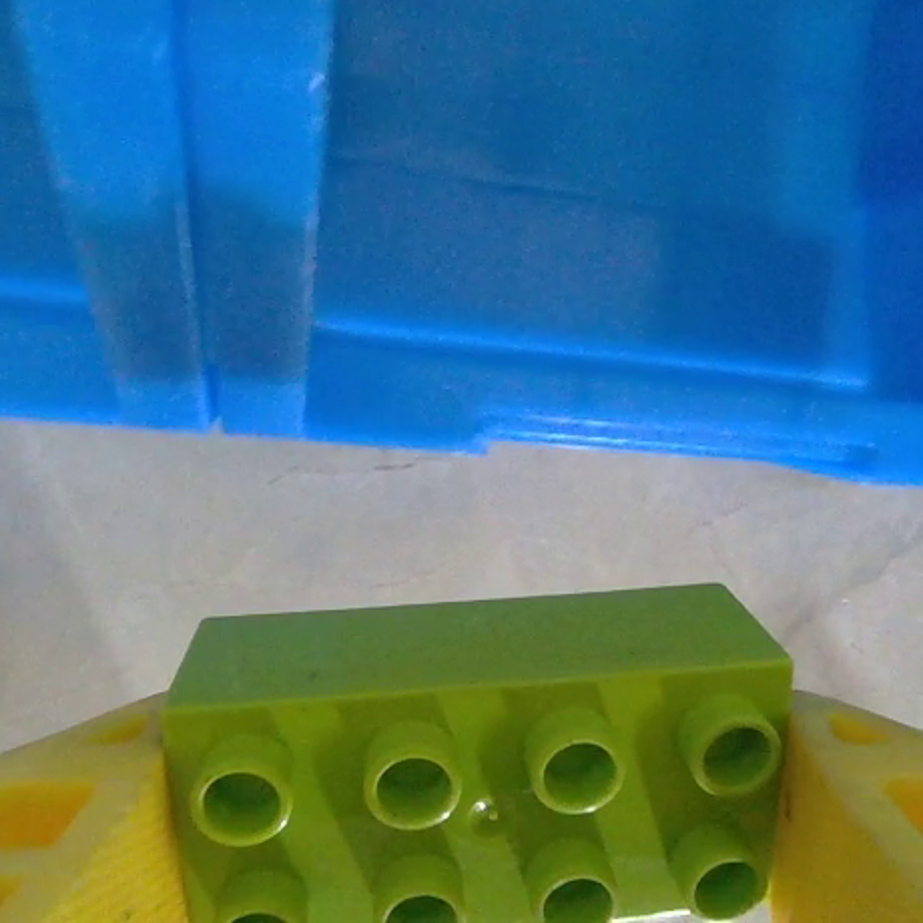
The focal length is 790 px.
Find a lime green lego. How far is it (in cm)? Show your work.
Location: (566, 757)
Endpoints: (170, 769), (782, 750)
Size in pixels = √((782 - 170)² + (769 - 750)²) = 612 px
Physical size ≈ 6.0 cm
Depth = focal length · physical size / size in pixels = 790 · 6.0 / 612 = 7.7 cm
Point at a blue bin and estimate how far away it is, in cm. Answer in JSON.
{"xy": [791, 211], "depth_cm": 18.6}
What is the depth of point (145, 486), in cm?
16.6
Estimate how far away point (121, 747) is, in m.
0.077
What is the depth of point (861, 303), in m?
0.180
